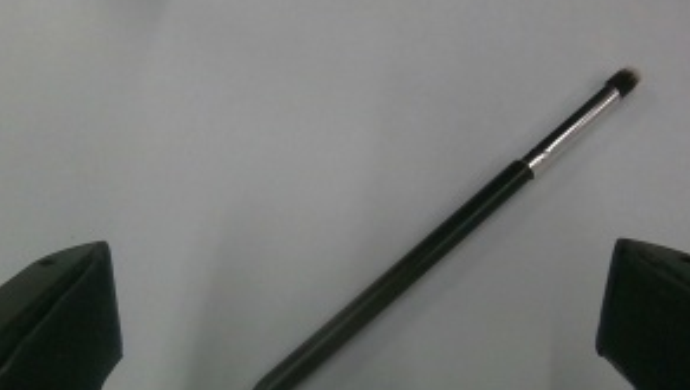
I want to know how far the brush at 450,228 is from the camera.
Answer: 144 mm
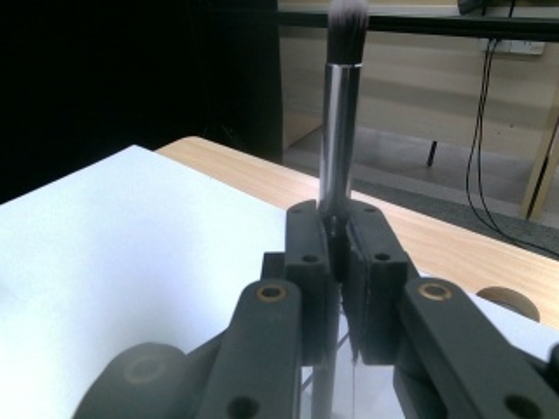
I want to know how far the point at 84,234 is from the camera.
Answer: 420 mm
